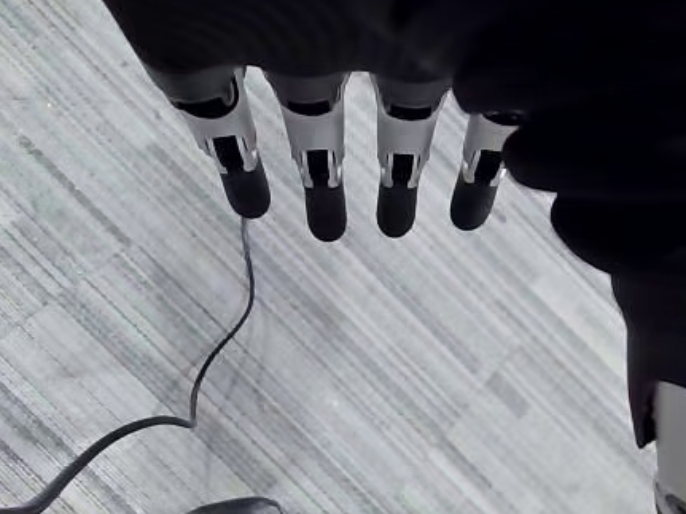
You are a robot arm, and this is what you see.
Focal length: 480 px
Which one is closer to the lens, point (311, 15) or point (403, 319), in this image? Point (311, 15).
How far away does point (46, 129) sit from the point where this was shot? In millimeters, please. About 644 mm.
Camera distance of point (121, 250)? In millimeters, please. About 613 mm.
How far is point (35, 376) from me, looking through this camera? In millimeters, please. About 558 mm.
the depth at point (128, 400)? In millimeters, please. About 562 mm.
